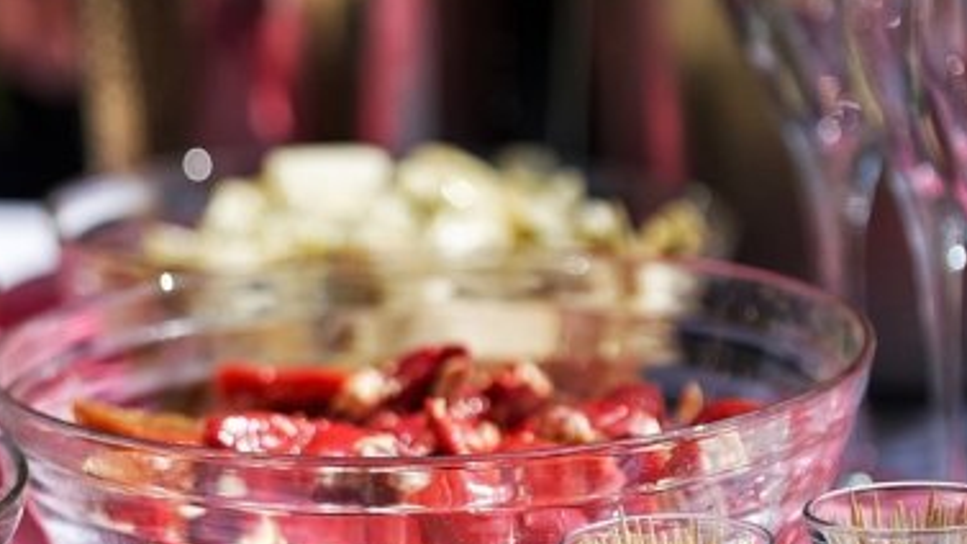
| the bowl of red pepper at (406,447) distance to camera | 990 millimetres |
